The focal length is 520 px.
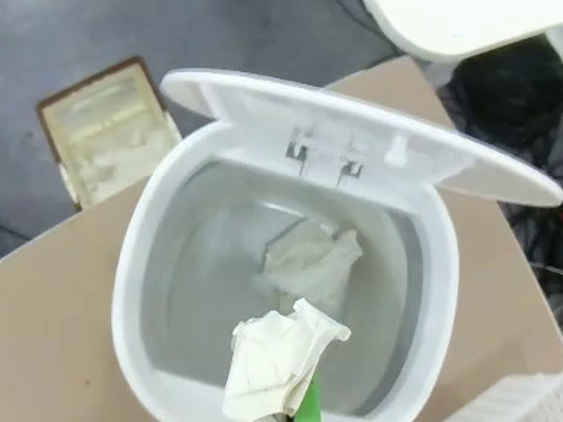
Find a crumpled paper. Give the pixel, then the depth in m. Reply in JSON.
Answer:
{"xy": [280, 359], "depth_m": 0.123}

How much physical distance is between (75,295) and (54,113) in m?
0.851

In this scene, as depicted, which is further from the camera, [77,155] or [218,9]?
[218,9]

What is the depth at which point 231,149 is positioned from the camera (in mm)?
208

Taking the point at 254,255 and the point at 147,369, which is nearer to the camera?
the point at 147,369

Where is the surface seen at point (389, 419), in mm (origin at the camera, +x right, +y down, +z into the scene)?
(43, 82, 193)

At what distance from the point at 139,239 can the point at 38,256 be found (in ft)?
0.528

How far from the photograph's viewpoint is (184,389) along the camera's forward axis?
0.189 meters

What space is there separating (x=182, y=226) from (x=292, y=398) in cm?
14.4

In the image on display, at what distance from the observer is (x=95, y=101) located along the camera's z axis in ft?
3.501

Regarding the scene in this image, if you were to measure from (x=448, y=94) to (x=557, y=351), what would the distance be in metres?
1.125

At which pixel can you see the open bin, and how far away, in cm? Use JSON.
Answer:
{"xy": [155, 331], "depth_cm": 20.5}

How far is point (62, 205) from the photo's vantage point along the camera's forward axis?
3.872 feet

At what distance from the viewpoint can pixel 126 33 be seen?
129.4cm

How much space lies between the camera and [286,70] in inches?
52.32

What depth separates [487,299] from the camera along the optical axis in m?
0.348

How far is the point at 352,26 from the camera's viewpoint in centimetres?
138.3

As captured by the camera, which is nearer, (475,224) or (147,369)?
(147,369)

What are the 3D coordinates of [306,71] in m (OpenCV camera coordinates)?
(0.064, -0.363, 1.336)
